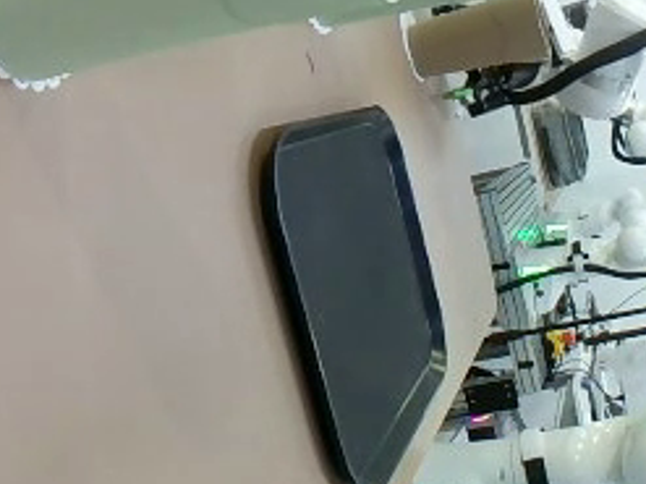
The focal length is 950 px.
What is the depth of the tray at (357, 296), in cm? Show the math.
Actual size ~ 28.8 cm
Edges: (315, 117), (398, 466)
Size in the image = sqrt((398 - 315)**2 + (466 - 117)**2) = 359 px
Distance from the camera = focal length * actual size / size in the image = 950 * 28.8 / 359 = 76.2 cm
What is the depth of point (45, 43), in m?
0.333
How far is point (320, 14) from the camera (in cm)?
32.3
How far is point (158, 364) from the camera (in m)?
0.434
